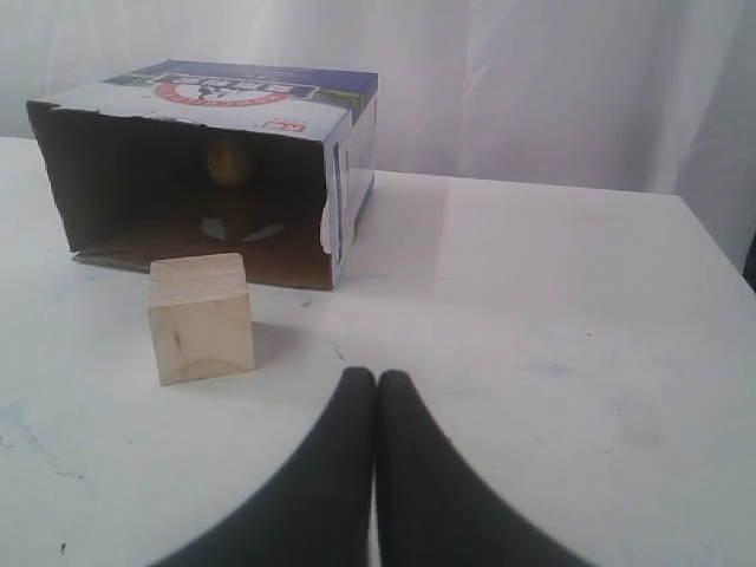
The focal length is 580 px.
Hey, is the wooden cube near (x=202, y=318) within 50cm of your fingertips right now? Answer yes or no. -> yes
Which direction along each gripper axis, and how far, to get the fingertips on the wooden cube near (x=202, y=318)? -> left by 10.7cm, then down by 9.2cm, then forward by 23.3cm
